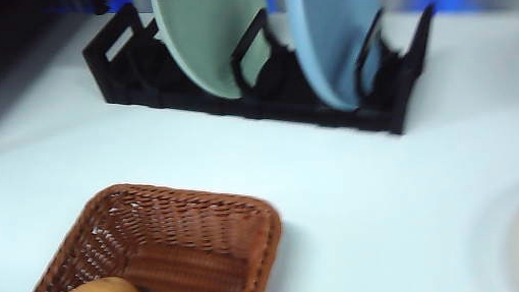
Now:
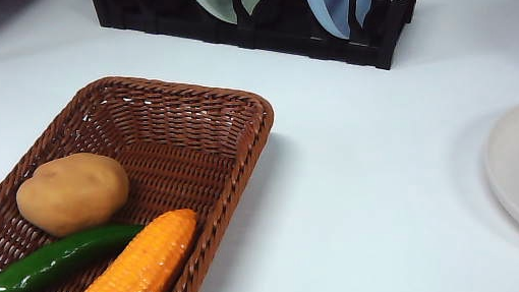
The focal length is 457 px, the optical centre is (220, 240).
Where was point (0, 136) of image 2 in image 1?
[16, 238]
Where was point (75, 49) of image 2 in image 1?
[83, 130]
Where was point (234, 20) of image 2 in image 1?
[236, 94]
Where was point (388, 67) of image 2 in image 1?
[400, 132]
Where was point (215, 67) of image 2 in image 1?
[221, 143]
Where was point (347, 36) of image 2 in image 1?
[355, 105]
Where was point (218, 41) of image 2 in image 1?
[223, 113]
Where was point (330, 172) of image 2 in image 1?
[346, 265]
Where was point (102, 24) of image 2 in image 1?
[106, 101]
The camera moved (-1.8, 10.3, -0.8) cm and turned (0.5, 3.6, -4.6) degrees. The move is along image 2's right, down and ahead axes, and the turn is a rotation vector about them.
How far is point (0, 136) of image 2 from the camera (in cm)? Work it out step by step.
Same point in image 1: (16, 238)
Lens distortion: small
Without the rotation = (16, 238) rotated by (-0.5, -3.6, 4.6) degrees = (-19, 224)
Disparity in y = 224 − 136 = 88 px
Pixels from centre = 224 − 240 = -16 px
Depth = (focal length × move down − pixels from centre × move ahead) / disparity = (457 × 10.3 − (-16) × (-0.8)) / 88 = (4707.1 − 12.8) / 88 = 4694.3 / 88 = 53.3 cm
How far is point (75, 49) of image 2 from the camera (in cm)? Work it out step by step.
Same point in image 1: (83, 130)
Lens distortion: small
Without the rotation = (83, 130) rotated by (-0.5, -3.6, 4.6) degrees = (61, 120)
Disparity in y = 120 − 49 = 71 px
Pixels from centre = 120 − 240 = -120 px
Depth = (focal length × move down − pixels from centre × move ahead) / disparity = (457 × 10.3 − (-120) × (-0.8)) / 71 = (4707.1 − 96) / 71 = 4611.1 / 71 = 64.9 cm
